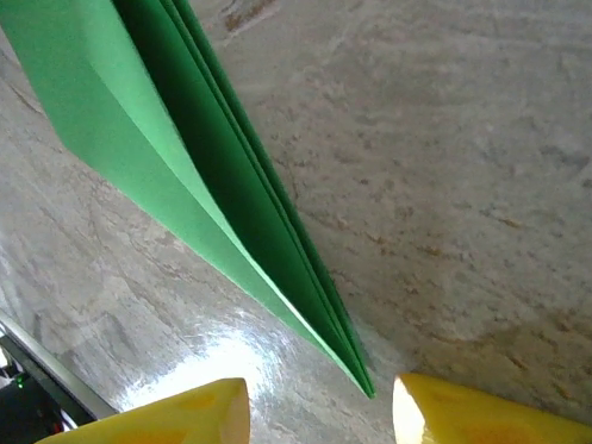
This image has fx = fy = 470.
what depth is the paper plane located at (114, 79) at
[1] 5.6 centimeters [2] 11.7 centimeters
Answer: 2
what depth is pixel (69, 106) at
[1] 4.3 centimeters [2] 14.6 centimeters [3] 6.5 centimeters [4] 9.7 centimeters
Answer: 2
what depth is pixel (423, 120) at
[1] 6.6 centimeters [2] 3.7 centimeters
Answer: 1
